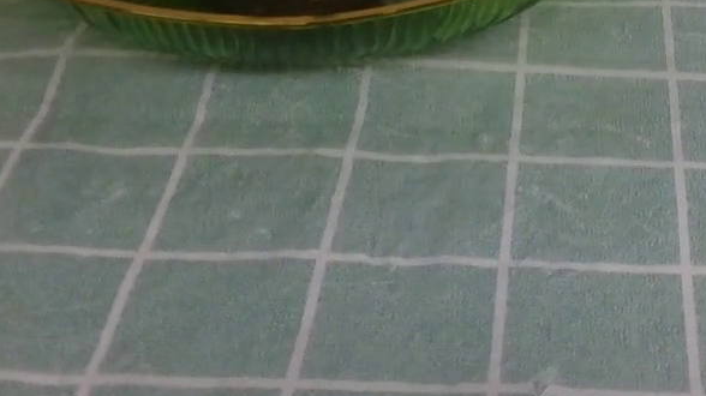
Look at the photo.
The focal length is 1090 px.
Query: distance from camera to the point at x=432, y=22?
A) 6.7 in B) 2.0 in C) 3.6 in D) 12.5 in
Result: D
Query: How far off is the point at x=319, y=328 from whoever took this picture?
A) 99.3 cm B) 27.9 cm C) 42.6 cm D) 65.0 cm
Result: B
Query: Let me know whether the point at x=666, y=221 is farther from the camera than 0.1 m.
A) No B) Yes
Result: B
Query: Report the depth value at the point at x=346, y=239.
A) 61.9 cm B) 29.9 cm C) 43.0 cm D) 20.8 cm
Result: B
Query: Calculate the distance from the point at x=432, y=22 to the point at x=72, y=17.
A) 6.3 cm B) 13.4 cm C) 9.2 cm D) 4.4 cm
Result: B
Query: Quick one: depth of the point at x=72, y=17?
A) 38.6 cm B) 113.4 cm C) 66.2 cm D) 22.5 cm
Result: A
